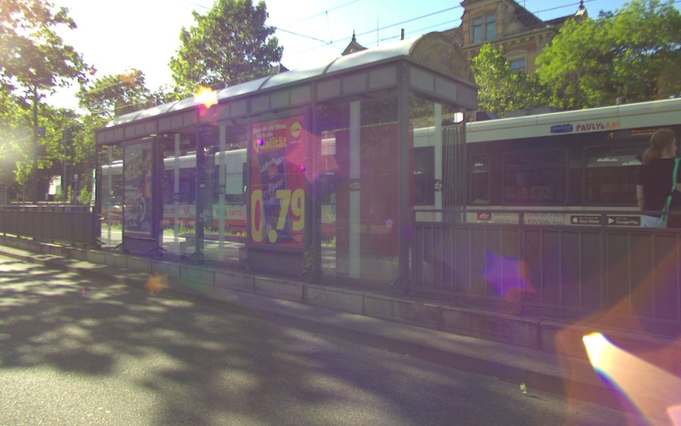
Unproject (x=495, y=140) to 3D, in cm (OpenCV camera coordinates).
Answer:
(377, -172, 1175)

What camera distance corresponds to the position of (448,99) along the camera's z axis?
19.7ft

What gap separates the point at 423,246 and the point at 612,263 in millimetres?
1829

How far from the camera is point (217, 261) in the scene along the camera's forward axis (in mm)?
8736

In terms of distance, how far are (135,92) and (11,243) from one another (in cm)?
4589

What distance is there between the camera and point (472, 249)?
15.6ft

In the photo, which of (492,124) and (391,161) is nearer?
(391,161)

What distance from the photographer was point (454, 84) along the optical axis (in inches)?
242

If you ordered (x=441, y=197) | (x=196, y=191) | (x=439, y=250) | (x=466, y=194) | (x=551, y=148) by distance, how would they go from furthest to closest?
(x=551, y=148) > (x=196, y=191) > (x=466, y=194) > (x=441, y=197) > (x=439, y=250)

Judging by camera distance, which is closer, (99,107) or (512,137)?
(512,137)

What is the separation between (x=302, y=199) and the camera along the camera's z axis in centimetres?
638

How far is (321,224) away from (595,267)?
10.6 feet

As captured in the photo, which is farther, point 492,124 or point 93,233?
point 492,124

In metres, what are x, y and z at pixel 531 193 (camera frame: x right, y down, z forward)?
(4.68, -0.46, 11.88)

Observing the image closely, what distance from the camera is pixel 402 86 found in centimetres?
531

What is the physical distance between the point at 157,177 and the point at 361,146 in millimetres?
4813

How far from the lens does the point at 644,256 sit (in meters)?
3.81

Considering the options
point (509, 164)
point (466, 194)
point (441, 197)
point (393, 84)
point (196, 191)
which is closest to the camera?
point (393, 84)

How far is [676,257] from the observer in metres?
3.67

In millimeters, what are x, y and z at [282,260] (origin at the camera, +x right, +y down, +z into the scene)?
(-781, 618, 6694)

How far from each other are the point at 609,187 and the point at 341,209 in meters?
6.84

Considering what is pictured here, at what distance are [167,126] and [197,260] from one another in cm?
242

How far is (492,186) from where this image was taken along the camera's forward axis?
463 inches
